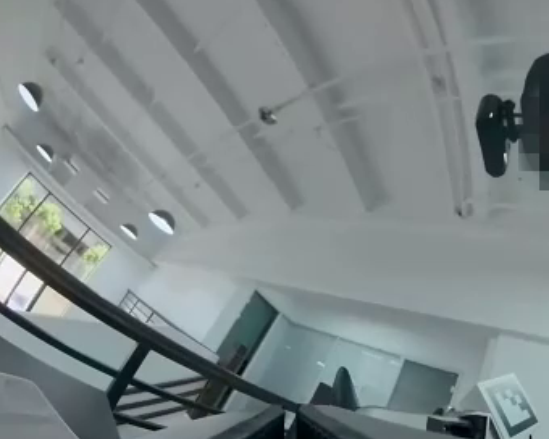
Looking through the camera, the spot at pixel 154,418 is about 2.02 metres away.
In terms of distance to the camera, between the spot at pixel 402,115 and the spot at pixel 278,157 the larger belongs to the spot at pixel 278,157.
As the crow flies, the spot at pixel 299,158 to the spot at pixel 522,321 is 3.26 metres.
In camera coordinates, the spot at pixel 201,197 has a depth of 5.53 metres.
The camera is separated from the spot at pixel 346,394 by 0.18 metres.
